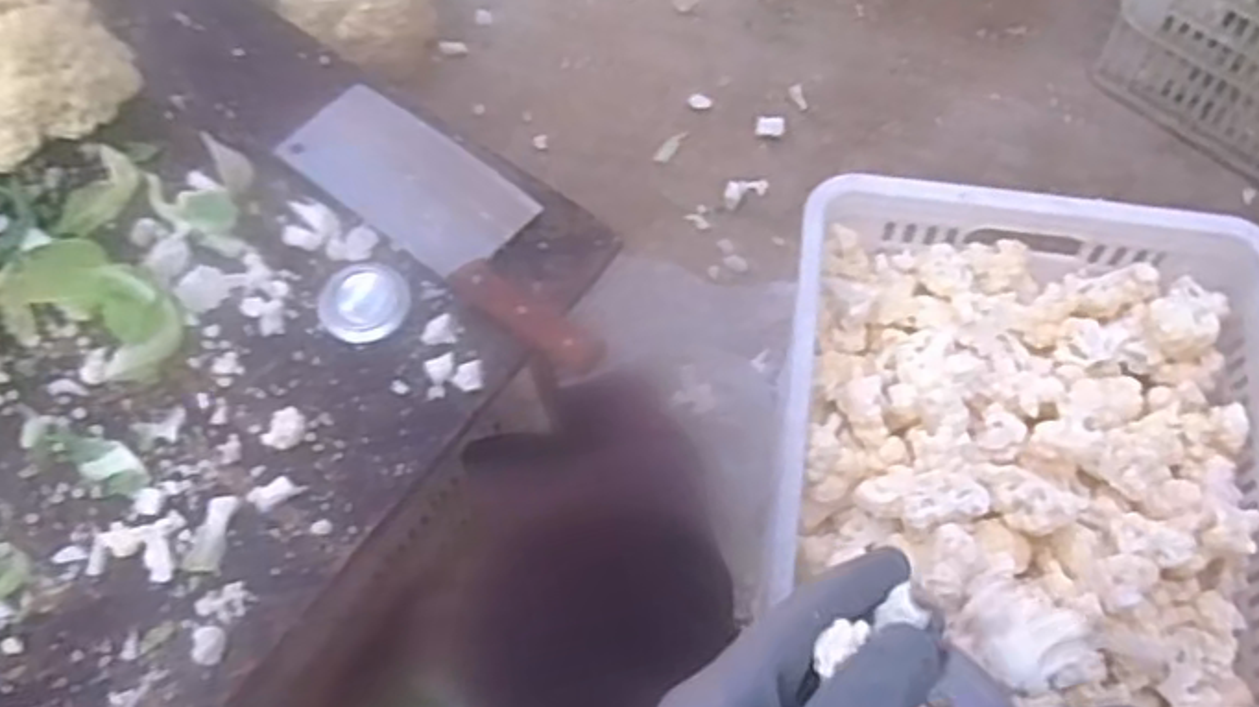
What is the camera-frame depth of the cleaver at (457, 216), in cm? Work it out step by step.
Edges: (305, 122), (597, 362)
Real size across the view ~ 27.4 cm
Apparent size = sqrt((597 - 305)**2 + (362 - 122)**2) = 378 px
Focal length ~ 1040 px
Distance = focal length * real size / apparent size = 1040 * 27.4 / 378 = 75.4 cm
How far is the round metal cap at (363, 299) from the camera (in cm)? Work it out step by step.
Edges: (316, 303), (412, 303)
Real size across the view ~ 6.7 cm
Apparent size = 412 - 316 = 96 px
Distance = focal length * real size / apparent size = 1040 * 6.7 / 96 = 72.6 cm
